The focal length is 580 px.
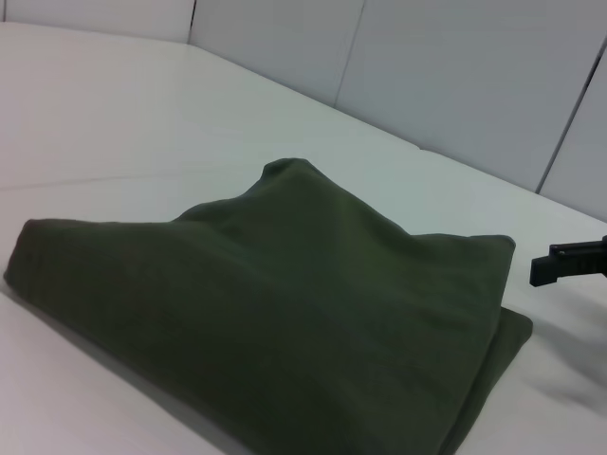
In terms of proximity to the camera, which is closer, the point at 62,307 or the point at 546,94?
the point at 62,307

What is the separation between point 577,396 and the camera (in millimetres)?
361

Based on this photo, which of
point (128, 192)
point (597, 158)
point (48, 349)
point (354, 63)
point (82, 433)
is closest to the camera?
point (82, 433)

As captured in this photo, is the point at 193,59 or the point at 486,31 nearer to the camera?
the point at 486,31

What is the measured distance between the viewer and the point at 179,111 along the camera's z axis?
0.725 m

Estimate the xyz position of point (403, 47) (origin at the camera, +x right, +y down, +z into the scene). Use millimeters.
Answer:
(169, -292, 922)

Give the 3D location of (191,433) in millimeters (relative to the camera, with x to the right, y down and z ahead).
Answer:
(-45, 86, 247)

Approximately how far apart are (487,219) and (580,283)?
13.6cm

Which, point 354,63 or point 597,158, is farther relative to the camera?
point 354,63

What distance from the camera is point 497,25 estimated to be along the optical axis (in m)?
0.833

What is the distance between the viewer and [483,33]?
84.7 cm

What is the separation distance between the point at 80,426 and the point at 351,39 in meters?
0.858

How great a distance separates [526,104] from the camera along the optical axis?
829 mm

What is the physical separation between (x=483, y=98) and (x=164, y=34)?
2.029 feet

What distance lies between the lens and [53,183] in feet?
1.437

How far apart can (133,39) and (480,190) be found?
0.675m

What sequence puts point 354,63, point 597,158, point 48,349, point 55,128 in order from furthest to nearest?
point 354,63 > point 597,158 > point 55,128 > point 48,349

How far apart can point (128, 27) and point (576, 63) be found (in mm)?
748

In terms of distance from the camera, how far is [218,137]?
2.187 feet

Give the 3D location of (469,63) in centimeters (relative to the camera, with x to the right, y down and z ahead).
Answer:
(25.7, -25.1, 86.6)

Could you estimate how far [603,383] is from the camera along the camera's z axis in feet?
1.269

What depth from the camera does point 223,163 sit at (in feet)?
1.932

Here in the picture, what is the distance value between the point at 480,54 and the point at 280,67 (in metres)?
0.370
